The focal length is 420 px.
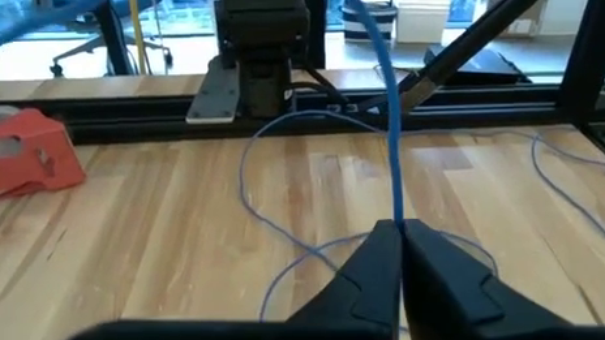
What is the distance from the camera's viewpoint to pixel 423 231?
3.53 inches

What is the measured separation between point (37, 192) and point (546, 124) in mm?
536

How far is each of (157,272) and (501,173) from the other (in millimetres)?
318

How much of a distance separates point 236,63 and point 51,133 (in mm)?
178

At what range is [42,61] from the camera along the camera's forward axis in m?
2.918

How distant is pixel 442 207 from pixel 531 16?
336.3 centimetres

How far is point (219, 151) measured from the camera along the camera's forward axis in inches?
17.75

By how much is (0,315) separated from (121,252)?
0.259ft

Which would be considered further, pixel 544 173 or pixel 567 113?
pixel 567 113

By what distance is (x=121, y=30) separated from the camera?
7.021ft

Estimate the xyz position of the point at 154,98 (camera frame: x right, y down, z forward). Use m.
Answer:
(-0.171, -0.084, 0.515)

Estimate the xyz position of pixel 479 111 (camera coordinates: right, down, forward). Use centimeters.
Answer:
(20.4, -6.8, 46.6)

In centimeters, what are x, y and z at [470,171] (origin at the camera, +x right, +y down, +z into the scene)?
(16.6, 0.1, 40.2)

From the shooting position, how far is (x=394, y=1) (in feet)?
9.545

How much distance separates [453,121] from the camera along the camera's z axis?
464mm

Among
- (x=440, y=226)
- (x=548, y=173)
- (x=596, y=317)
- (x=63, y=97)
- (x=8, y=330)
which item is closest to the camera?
(x=596, y=317)

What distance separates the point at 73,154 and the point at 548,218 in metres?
0.421

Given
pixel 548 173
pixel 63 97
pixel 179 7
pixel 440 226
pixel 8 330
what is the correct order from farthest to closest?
pixel 179 7 → pixel 63 97 → pixel 548 173 → pixel 440 226 → pixel 8 330

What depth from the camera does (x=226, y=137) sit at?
1.542 ft

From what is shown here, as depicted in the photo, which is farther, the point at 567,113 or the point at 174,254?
the point at 567,113

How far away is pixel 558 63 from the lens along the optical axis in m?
2.720

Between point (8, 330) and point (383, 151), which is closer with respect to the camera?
point (8, 330)

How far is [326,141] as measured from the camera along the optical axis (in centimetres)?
45.9
